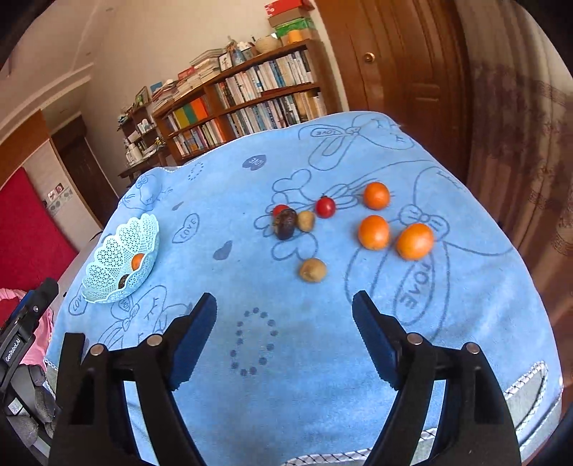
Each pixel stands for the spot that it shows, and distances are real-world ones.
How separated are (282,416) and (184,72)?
1.88 metres

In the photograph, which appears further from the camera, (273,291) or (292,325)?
(273,291)

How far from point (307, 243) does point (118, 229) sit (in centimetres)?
41.6

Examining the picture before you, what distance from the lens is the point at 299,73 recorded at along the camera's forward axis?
3.319 ft

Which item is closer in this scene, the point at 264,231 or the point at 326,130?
the point at 264,231

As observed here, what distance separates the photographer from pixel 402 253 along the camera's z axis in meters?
0.21

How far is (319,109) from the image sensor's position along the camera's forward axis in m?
1.12

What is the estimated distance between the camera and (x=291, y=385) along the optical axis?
15.7cm

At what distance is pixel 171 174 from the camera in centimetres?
63.6

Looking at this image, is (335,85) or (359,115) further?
(335,85)

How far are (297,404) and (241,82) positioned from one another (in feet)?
5.21

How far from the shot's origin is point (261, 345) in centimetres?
19.5

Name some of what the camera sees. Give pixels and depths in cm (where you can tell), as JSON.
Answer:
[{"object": "pale teal lattice basket", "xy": [111, 247], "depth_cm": 38.0}, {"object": "curtain", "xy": [519, 161]}, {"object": "dark wrinkled fruit", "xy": [285, 223], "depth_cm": 27.8}]

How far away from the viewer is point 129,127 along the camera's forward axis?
2089mm

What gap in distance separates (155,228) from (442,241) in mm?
457

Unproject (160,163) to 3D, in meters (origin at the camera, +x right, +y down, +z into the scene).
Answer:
(-1.209, -0.714, 1.828)

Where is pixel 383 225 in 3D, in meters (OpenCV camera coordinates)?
(0.109, -0.012, 0.226)

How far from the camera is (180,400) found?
0.16 m
